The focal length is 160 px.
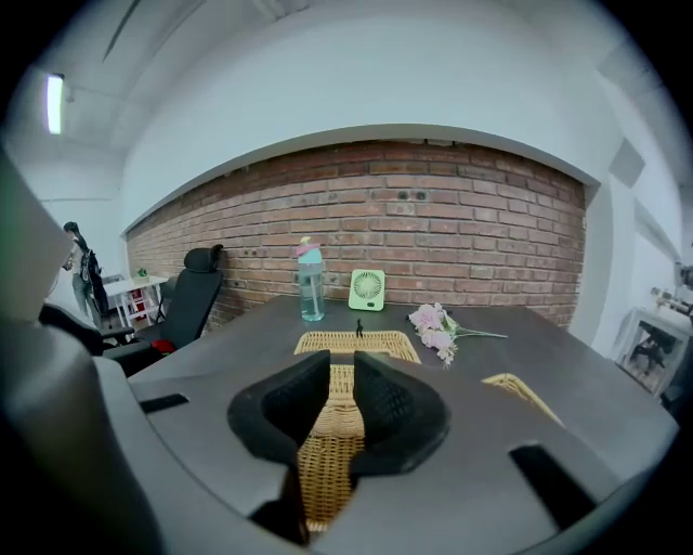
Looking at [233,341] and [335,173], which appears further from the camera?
[335,173]

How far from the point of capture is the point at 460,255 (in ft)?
1.905

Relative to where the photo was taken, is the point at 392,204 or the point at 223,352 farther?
the point at 392,204

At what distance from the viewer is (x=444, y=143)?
50.4 centimetres

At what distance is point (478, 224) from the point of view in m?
0.541

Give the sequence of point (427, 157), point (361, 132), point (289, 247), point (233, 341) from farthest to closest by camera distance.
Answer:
point (289, 247) → point (427, 157) → point (361, 132) → point (233, 341)

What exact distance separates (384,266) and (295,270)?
0.418 metres

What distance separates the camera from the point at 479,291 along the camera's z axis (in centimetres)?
58.4

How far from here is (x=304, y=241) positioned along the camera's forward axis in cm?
49.4

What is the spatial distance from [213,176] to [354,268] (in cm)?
96.6

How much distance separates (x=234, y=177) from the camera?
2.495 feet

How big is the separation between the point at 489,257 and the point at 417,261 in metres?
0.324

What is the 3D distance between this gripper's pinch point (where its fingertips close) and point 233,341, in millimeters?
433

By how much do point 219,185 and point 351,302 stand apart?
104.9 cm

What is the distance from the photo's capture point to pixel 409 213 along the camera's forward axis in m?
0.601

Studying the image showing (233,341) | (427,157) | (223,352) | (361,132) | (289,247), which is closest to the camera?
(223,352)

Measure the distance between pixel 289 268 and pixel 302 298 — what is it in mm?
289

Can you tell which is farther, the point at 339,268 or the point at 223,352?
the point at 339,268

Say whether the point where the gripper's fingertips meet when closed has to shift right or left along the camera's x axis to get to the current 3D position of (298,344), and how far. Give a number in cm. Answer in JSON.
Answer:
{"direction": "left", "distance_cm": 11.2}

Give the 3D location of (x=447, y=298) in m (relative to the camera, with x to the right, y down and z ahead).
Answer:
(0.442, 0.109, 0.623)

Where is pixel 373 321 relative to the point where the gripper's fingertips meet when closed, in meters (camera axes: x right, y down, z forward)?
(0.105, 0.110, 0.425)

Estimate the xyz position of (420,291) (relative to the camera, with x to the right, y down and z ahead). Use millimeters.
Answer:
(322, 76, 645)

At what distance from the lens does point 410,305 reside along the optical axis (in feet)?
2.142

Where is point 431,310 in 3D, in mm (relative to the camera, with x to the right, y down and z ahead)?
(239, 102, 408)

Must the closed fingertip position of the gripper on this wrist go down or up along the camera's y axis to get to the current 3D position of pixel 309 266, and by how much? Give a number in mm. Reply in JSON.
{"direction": "up", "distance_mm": 74}

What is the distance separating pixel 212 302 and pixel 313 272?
56.9 centimetres

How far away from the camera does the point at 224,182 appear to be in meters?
0.783
